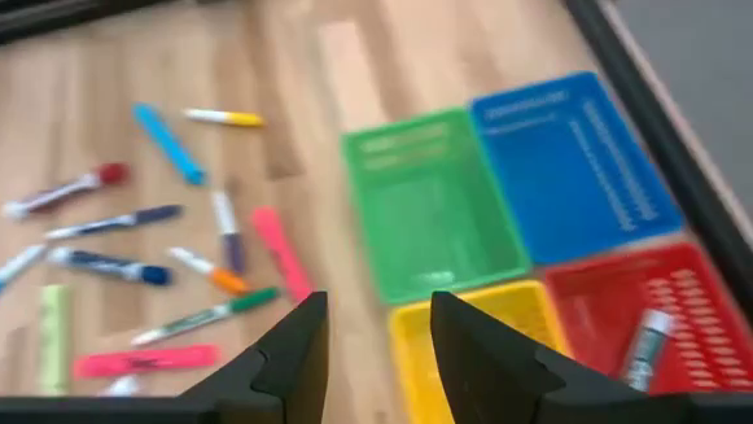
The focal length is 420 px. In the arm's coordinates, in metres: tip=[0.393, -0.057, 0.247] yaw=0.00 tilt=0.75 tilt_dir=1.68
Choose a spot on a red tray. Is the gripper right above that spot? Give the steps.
Red tray: at (649, 296)
Where the gripper would land: (381, 373)
Gap right in the picture ≈ 0.220 m
Gap up in the picture ≈ 0.057 m
Picture right, in the arm's axes = (cos(yaw), sin(yaw)) = (cos(0.00), sin(0.00)) = (1.000, 0.000)
Picture up, in the arm's axes = (-sin(yaw), cos(yaw)) = (0.000, 1.000)
Move = gap right · picture right + gap up · picture up = 0.220 · (1.000, 0.000) + 0.057 · (0.000, 1.000) = (0.220, 0.057) m
Goal = tip + move = (0.393, -0.057) + (0.220, 0.057) = (0.613, 0.000) m
Distance to move = √(0.220² + 0.057²) = 0.227 m
Lined up (within 0.02 m)? 0.227 ≥ 0.02, so no
